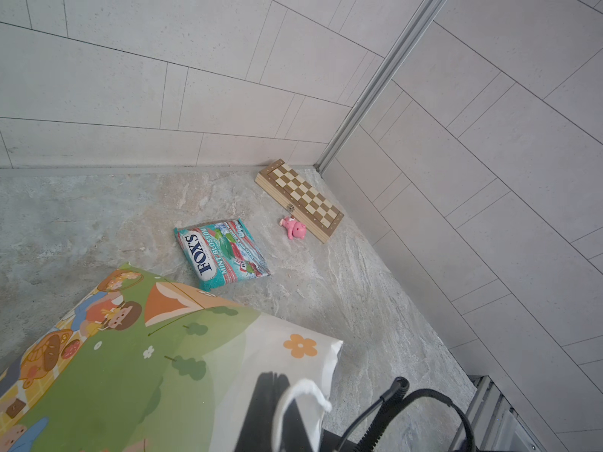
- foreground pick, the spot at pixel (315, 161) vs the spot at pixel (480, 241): the spot at pixel (480, 241)
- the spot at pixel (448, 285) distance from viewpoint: 74.3 cm
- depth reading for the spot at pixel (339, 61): 65.3 cm
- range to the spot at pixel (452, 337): 75.6 cm
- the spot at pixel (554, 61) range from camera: 57.7 cm
